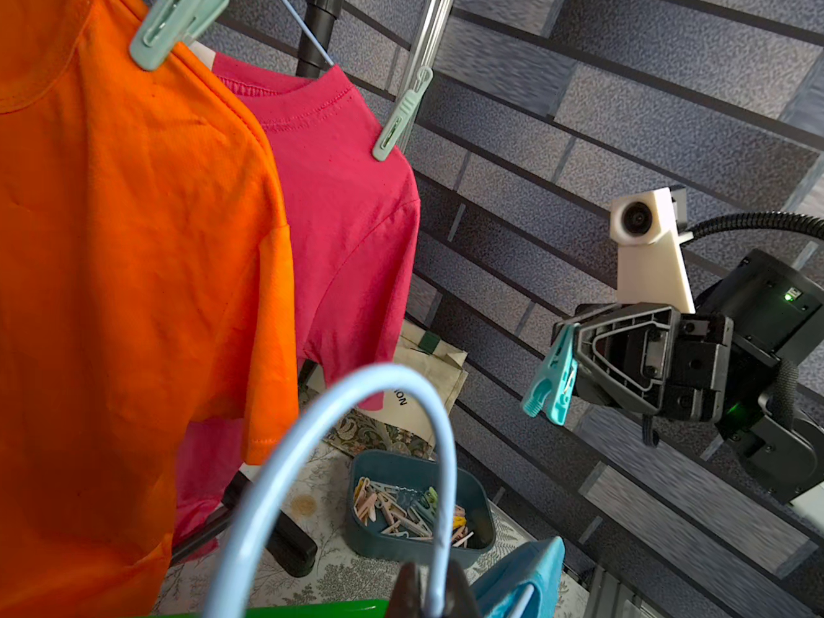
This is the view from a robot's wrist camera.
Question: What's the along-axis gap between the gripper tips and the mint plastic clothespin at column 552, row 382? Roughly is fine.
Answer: 13 centimeters.

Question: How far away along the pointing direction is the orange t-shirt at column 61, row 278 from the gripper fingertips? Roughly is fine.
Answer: 19 centimeters.

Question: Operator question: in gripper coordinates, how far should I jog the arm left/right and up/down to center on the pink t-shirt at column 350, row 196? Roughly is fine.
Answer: Left: 7 centimeters, up: 3 centimeters.

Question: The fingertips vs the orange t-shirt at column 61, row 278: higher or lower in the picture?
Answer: Lower.

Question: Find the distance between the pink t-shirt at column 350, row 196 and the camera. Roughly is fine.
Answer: 37 centimeters.

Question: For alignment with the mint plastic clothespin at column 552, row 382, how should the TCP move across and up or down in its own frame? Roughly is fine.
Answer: Right: 7 centimeters, down: 3 centimeters.

